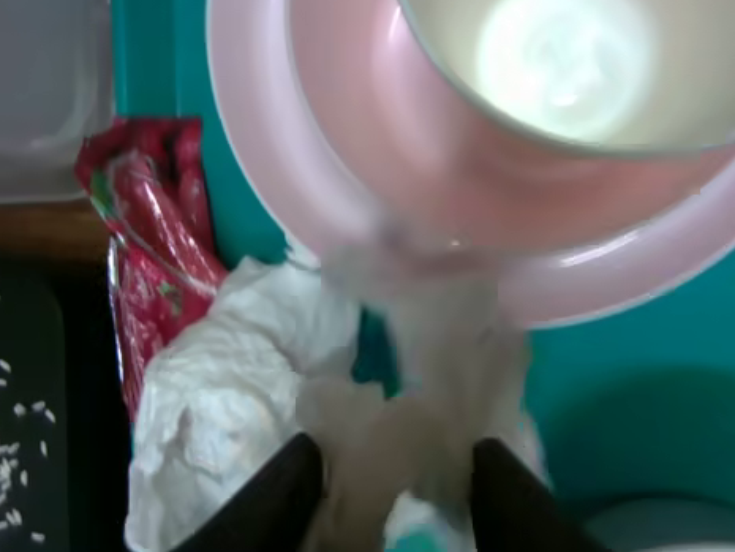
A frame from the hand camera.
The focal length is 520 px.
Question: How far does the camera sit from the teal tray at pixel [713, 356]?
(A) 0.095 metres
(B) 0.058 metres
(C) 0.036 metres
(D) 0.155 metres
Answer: D

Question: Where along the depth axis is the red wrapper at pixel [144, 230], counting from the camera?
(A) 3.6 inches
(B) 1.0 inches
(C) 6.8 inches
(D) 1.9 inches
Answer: C

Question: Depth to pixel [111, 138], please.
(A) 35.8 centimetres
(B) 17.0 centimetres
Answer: B

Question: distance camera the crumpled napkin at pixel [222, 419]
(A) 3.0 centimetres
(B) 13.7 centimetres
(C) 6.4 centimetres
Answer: B

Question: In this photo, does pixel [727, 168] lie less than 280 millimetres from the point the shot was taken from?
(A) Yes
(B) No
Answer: A

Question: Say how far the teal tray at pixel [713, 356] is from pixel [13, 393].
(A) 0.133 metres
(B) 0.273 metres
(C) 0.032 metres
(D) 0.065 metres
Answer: B

